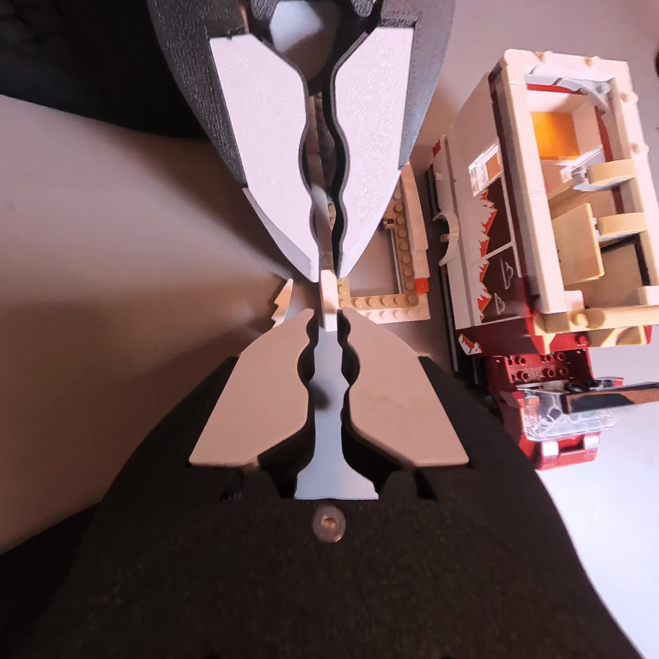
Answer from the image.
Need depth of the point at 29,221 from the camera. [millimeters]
139 mm
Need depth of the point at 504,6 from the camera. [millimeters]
207 mm
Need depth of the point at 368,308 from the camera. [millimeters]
159 mm
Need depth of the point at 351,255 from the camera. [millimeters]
136 mm
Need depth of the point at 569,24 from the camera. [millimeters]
216 mm
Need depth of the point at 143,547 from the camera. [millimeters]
50 mm
